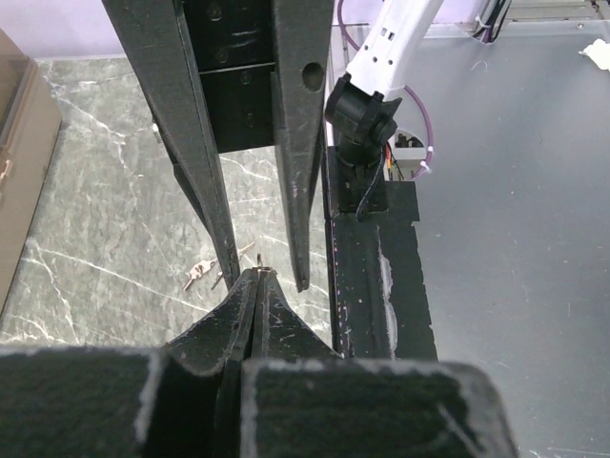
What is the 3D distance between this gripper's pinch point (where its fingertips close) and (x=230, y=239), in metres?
0.020

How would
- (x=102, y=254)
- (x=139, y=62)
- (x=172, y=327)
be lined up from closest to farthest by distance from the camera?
(x=139, y=62), (x=172, y=327), (x=102, y=254)

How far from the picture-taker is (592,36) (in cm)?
75.9

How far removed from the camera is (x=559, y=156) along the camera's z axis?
0.648m

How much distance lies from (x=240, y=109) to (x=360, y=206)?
0.425 metres

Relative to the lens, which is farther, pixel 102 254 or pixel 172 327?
pixel 102 254

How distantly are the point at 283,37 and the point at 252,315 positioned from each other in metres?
0.089

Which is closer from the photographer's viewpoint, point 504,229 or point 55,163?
point 504,229

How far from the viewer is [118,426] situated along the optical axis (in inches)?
1.17

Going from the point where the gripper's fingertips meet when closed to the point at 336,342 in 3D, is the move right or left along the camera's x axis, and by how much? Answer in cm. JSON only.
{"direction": "right", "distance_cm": 5.5}

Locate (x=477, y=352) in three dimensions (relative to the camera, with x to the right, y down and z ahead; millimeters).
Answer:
(211, 152, 516)

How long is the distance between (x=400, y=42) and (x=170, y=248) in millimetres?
392

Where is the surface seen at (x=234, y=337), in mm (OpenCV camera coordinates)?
(-15, 22, 84)

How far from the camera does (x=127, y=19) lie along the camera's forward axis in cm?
12.1

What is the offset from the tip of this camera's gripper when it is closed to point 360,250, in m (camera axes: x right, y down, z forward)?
(0.091, 0.011, 0.425)

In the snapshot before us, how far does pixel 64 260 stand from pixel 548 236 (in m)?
0.679

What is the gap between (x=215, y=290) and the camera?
546mm

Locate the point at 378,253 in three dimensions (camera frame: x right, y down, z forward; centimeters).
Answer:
(10.0, 3.3, 57.1)

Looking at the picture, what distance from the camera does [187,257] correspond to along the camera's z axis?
1.858 ft

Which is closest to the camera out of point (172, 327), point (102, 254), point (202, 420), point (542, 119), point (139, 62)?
point (202, 420)

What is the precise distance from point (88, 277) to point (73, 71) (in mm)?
410

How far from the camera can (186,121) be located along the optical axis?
138mm

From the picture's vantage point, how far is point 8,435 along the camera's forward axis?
2.9cm

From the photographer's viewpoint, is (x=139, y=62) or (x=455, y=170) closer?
(x=139, y=62)

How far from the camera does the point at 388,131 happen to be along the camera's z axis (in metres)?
0.525

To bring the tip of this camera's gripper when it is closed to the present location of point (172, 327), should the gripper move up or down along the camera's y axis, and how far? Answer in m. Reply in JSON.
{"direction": "down", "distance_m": 0.110}

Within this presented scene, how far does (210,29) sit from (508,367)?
0.519 m
